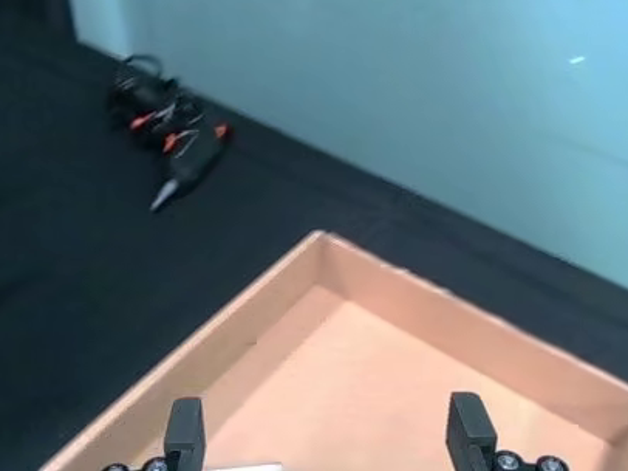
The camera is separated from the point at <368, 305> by 0.374 m.
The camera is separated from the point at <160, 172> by 0.463 m.
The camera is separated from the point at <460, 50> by 0.689 m.
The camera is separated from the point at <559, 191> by 0.705 m.
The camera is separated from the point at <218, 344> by 0.312 m.
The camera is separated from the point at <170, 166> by 0.440 m.
